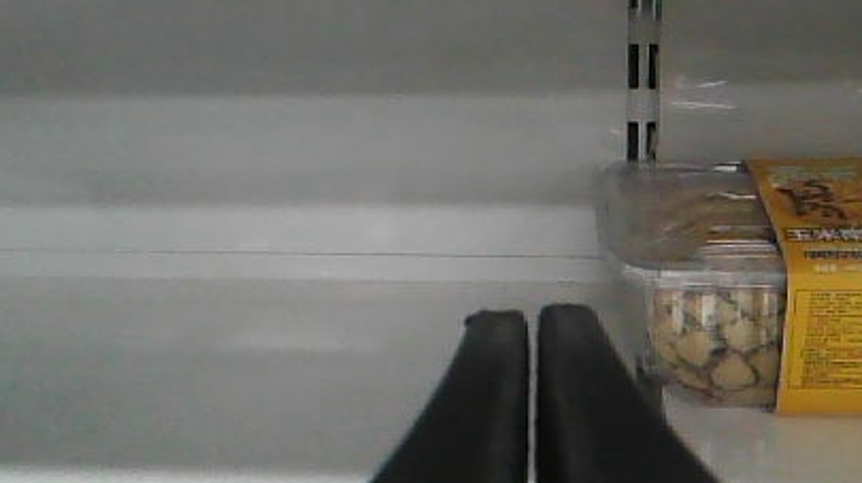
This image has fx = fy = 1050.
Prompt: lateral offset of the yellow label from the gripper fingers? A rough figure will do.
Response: 6 in right

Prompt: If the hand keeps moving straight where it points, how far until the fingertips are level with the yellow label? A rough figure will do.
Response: approx. 12 in

